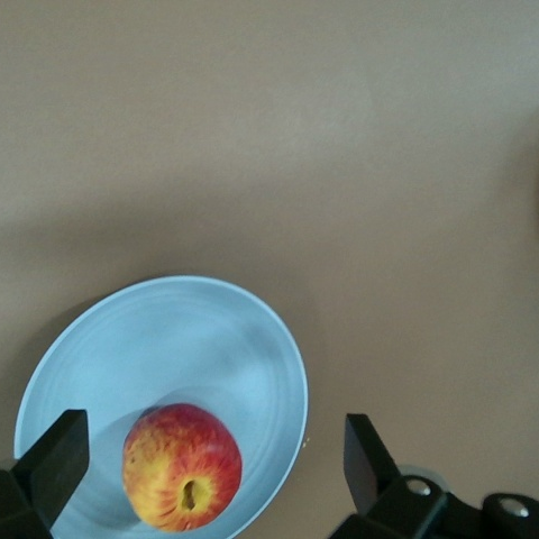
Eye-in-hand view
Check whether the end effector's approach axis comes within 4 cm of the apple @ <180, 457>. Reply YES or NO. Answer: NO
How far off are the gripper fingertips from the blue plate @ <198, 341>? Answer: 14.9 cm
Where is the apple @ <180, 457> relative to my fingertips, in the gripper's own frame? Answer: left 2.7 cm, down 5.1 cm and forward 8.2 cm
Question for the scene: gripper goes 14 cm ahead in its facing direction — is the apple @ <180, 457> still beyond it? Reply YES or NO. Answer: NO
